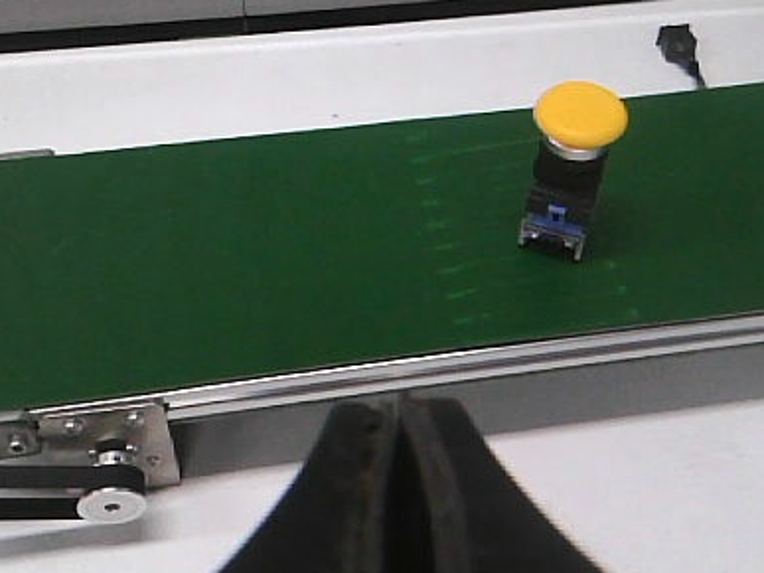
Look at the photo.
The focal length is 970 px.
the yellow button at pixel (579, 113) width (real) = 3.5 centimeters
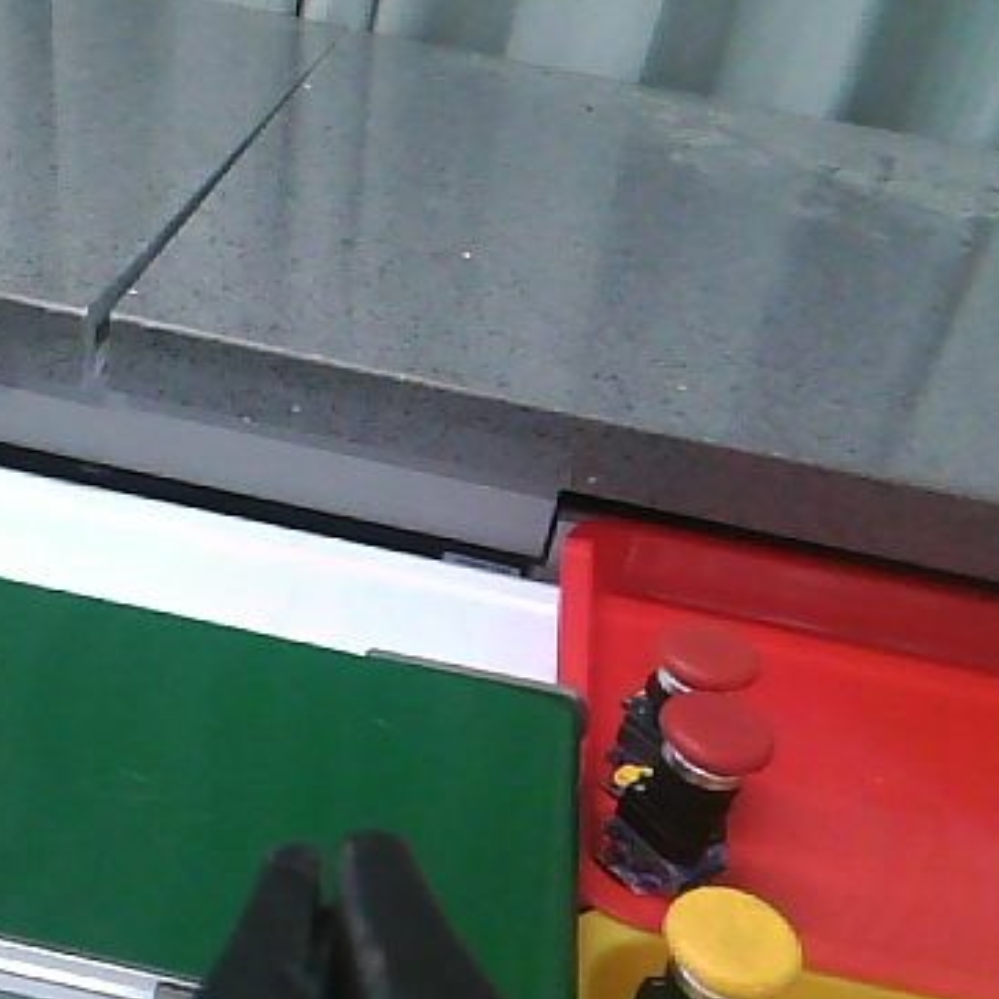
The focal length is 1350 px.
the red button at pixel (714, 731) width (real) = 3.5 centimeters
